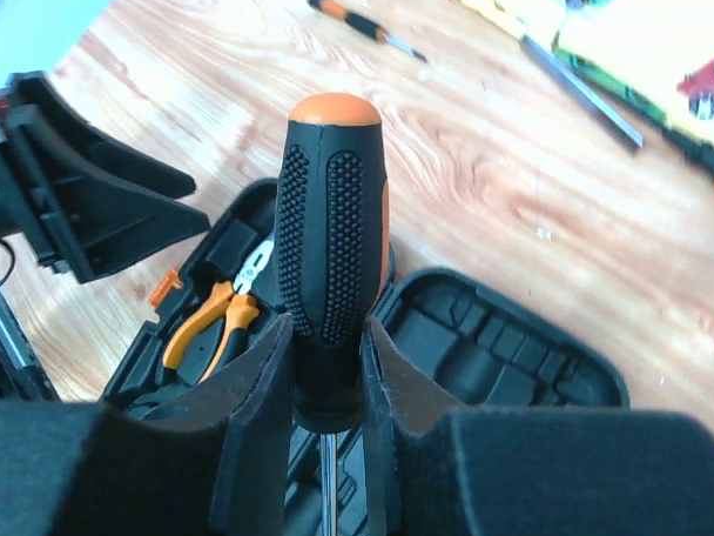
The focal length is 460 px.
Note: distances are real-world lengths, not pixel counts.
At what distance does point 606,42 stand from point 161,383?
0.403m

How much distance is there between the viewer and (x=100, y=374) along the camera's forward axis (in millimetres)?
387

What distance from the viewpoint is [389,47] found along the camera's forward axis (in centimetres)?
39.1

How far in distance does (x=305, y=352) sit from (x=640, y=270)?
0.787ft

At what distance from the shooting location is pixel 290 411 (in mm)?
126

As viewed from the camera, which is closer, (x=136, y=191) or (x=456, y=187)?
(x=136, y=191)

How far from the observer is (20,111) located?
0.220 metres

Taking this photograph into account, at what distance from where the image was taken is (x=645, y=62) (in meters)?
0.307

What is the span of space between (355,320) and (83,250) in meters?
0.211

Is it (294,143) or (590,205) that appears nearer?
(294,143)

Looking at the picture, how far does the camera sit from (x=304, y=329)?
4.94 inches

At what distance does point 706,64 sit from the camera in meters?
0.295

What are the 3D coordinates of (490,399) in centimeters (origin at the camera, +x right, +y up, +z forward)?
(7.5, -7.4, 26.0)

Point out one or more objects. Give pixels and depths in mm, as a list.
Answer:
- screwdriver [329, 247]: 114 mm
- cloth [640, 40]: 313 mm

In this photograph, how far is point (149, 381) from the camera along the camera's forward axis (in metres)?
0.340

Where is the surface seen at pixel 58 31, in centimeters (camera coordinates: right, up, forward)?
(-37.7, 29.8, 56.2)

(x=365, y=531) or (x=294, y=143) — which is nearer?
(x=294, y=143)

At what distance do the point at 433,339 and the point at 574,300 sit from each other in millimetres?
90
